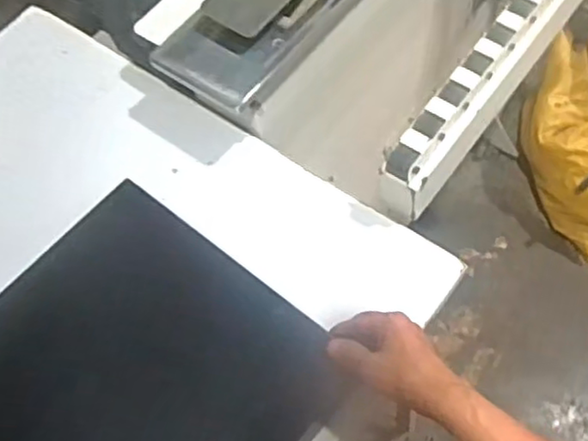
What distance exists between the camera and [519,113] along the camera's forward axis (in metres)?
1.73

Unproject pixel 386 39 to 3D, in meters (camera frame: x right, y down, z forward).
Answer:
(0.142, -0.265, 0.985)

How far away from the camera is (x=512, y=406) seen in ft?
4.92

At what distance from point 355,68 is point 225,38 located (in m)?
0.23

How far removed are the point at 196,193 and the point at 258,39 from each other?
0.647ft

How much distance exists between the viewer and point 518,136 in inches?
68.58

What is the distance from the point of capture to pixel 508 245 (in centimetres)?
168.5

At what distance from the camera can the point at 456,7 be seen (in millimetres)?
1119

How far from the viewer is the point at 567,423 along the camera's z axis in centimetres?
144.7

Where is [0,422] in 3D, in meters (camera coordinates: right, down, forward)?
(-0.288, 0.204, 0.692)

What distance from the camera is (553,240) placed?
1.70m

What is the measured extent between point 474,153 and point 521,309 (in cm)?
48.1

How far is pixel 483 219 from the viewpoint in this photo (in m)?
1.75

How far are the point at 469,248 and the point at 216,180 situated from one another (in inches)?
42.01

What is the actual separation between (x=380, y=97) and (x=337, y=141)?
0.12 m

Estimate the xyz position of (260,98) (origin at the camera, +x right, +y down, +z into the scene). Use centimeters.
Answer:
(-3.4, -14.3, 81.6)

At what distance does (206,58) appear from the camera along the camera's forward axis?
31.90 inches

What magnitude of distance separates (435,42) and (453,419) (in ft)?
2.52
